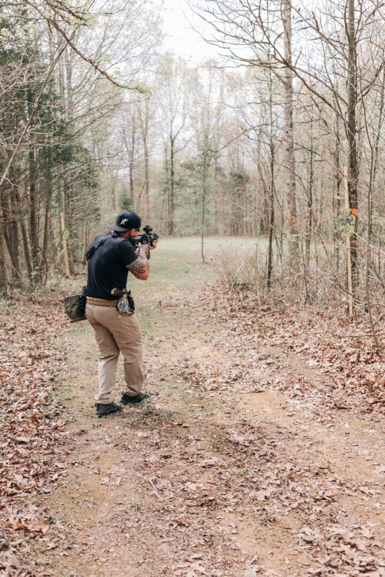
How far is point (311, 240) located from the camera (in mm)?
10438

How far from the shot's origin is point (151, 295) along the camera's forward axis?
574 inches

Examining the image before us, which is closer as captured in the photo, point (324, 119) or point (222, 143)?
point (324, 119)

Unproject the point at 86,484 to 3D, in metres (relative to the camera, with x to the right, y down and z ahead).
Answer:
(-1.02, 1.90, 4.21)

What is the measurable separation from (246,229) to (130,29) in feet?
71.9

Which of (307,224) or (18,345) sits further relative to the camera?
(307,224)

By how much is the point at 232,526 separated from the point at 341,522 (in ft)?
3.02

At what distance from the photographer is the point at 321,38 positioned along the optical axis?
23.9 ft

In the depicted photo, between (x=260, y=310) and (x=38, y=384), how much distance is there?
237 inches

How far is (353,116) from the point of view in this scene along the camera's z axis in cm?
822

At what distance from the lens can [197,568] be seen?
3213 millimetres

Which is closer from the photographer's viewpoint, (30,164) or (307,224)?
(307,224)

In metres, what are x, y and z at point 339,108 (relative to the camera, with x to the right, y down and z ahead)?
(2.60, -3.19, 7.70)

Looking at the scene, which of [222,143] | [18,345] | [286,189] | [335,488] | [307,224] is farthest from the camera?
[222,143]

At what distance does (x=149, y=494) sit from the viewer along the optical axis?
4074 millimetres

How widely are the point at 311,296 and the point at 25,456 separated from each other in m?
7.53

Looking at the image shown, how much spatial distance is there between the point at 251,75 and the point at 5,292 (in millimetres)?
12631

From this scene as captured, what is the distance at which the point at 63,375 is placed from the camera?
7211 millimetres

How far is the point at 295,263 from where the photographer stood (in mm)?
10945

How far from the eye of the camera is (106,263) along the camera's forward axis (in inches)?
209

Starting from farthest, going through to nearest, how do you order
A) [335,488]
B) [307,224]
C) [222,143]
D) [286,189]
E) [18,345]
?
[222,143], [286,189], [307,224], [18,345], [335,488]

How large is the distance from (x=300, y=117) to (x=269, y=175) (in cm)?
178

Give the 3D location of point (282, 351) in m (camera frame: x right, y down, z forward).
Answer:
(1.68, 1.18, 8.12)
